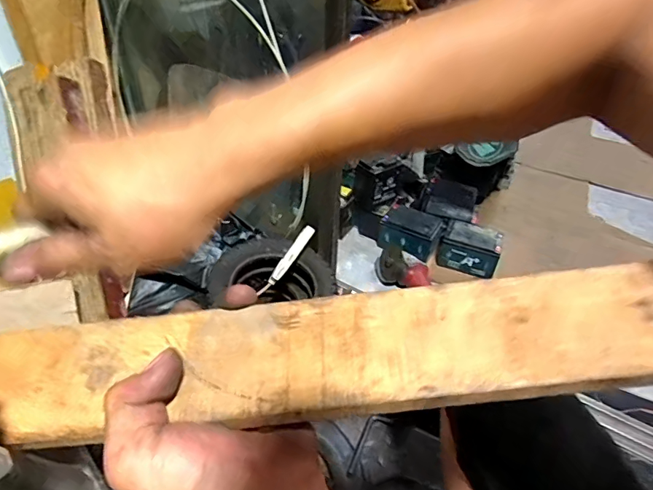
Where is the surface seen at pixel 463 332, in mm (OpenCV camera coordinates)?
(75, 48, 238)

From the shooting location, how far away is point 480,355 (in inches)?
9.00

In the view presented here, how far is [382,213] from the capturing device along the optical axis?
1.25 metres

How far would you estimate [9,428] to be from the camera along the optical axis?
0.24m

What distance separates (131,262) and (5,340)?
10.6cm

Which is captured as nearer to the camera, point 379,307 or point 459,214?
point 379,307

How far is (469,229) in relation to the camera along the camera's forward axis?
3.864 ft

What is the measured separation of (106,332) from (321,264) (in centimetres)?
69.3

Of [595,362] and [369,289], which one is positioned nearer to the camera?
[595,362]

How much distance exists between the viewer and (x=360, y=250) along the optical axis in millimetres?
1250

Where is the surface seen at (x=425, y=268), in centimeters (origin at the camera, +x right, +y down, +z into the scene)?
(24.7, 5.9, 108.6)

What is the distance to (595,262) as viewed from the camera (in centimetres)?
121.3

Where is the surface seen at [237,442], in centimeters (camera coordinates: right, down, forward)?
(-4.3, 9.6, 21.8)

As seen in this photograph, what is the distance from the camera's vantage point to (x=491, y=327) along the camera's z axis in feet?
0.78

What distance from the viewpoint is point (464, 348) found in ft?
0.76

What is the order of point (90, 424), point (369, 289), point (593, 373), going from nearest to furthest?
point (593, 373) → point (90, 424) → point (369, 289)

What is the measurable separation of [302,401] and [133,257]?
0.389ft

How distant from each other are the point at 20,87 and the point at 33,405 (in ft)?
2.96

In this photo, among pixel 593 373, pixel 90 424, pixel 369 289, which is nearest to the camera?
pixel 593 373

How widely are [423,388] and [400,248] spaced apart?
102.1 centimetres

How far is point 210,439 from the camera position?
0.694ft

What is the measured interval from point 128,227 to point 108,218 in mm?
11

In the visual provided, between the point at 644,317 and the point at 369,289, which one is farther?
the point at 369,289
